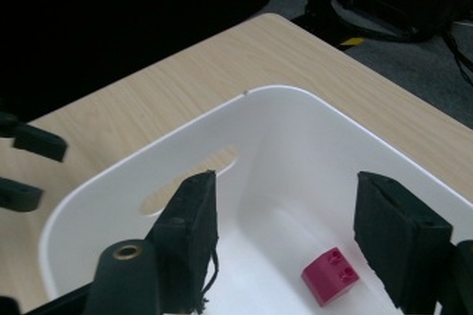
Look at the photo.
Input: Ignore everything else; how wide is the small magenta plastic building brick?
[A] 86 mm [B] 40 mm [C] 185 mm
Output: B
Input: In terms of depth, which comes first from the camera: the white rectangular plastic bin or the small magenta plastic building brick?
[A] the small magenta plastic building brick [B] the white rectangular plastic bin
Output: B
